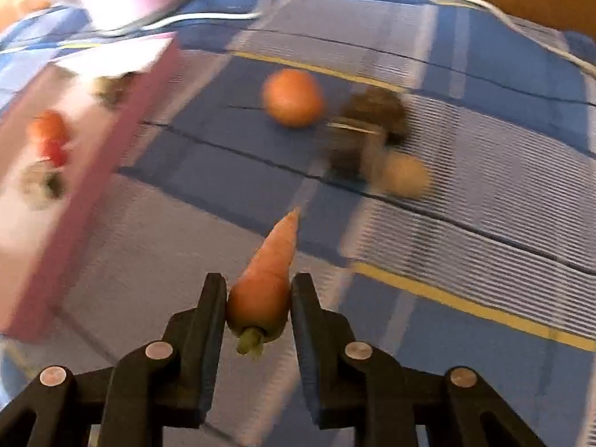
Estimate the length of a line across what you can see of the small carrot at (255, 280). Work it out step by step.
Physical span ≈ 1.8 cm
Opposite edges: (237, 278), (290, 284)
Span in pixels = √((290 - 237)² + (284 - 278)²) = 53 px
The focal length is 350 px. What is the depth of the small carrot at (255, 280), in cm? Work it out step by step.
Depth = focal length × physical span / span in pixels = 350 × 1.8 / 53 = 11.9 cm
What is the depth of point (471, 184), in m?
0.197
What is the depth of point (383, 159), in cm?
20.7
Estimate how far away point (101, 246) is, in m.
0.213
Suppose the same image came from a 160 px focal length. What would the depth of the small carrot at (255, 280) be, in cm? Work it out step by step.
Depth = focal length × physical span / span in pixels = 160 × 1.8 / 53 = 5.4 cm
